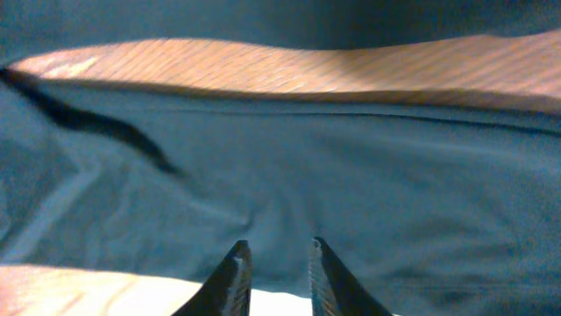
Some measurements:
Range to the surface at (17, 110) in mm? 242 millimeters.
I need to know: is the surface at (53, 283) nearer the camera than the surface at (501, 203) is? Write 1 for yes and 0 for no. 0
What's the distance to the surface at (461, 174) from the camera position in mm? 157 millimeters.
